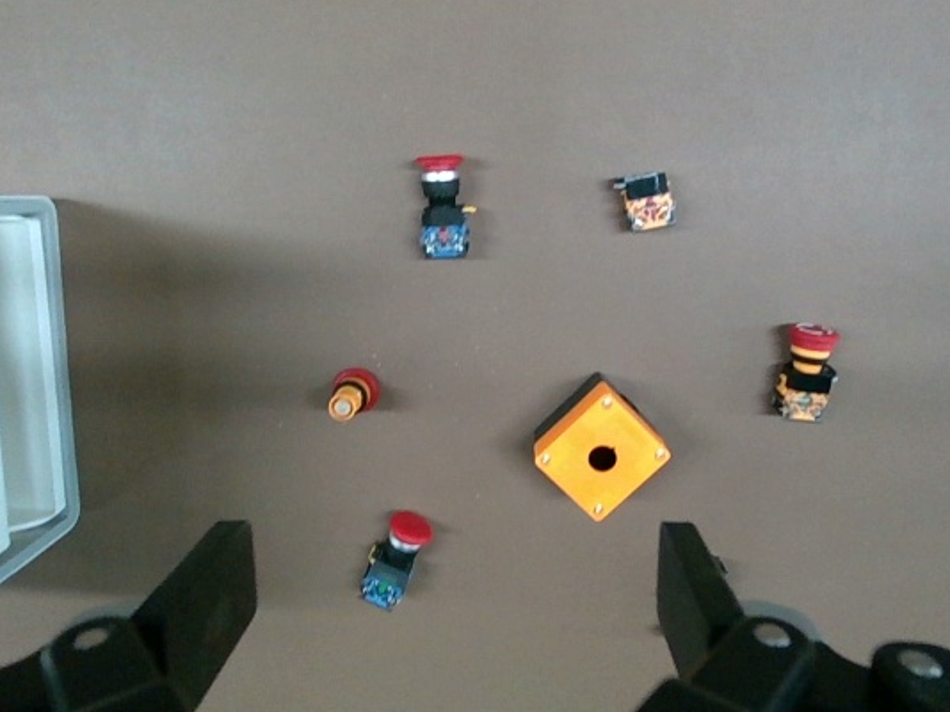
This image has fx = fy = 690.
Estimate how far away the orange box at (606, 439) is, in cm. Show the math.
Physical size ≈ 8.2 cm
Edge pixels: (560, 486), (635, 411)
Size in pixels = √((635 - 560)² + (486 - 411)²) = 106 px
Depth = focal length × physical size / size in pixels = 690 × 8.2 / 106 = 53.4 cm
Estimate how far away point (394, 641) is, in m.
0.62
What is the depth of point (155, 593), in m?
0.12
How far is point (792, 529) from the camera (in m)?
0.60
